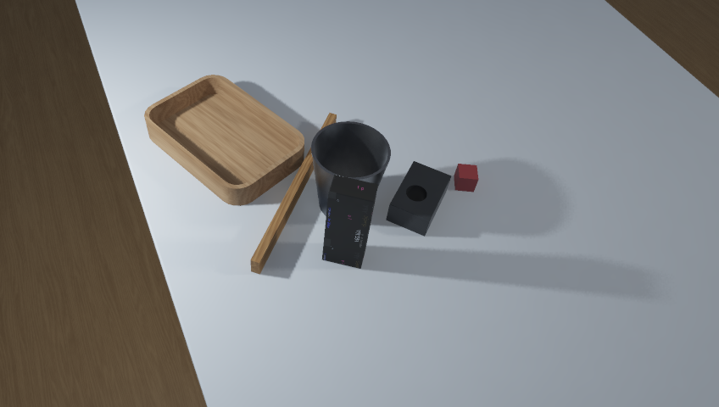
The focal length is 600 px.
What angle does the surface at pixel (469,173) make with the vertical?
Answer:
90 degrees
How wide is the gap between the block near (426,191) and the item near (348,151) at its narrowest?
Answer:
19 mm
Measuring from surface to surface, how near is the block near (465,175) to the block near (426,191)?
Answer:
11 mm
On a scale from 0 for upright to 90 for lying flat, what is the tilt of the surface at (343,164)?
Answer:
8 degrees
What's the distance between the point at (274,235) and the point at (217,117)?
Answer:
207 mm
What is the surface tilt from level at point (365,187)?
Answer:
0 degrees
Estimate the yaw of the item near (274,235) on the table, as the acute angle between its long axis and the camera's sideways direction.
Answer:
72 degrees
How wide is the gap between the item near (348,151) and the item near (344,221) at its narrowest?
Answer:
19 mm
